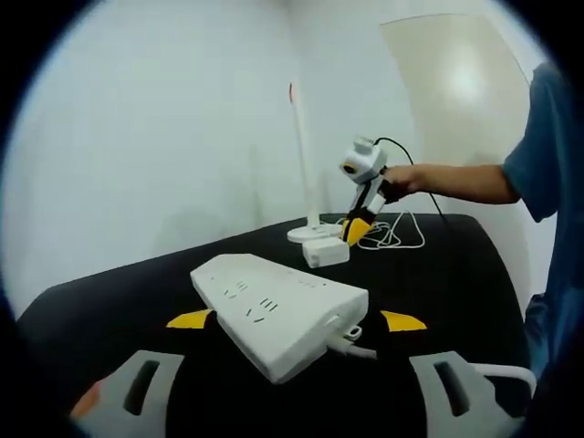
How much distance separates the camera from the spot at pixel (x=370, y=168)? Around 0.303 m
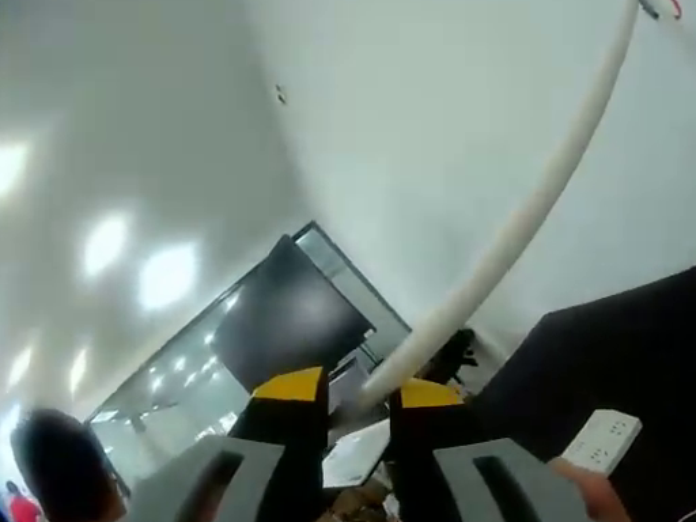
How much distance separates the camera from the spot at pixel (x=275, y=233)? Around 2.740 m
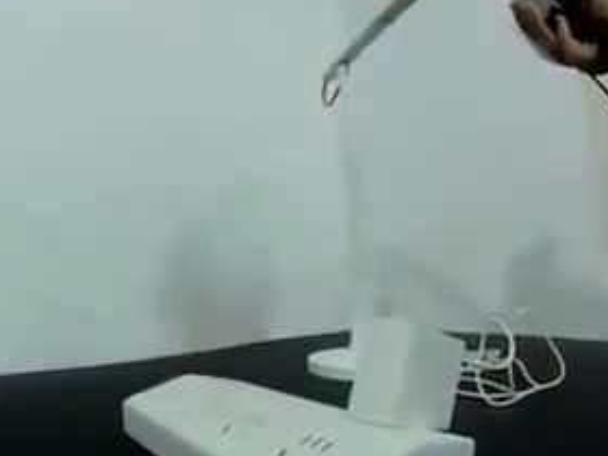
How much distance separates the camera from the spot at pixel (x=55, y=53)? Around 0.570 m
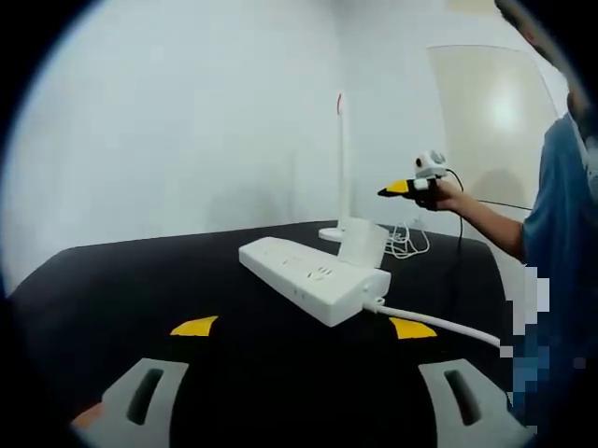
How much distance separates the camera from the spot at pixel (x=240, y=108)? Around 0.564 m
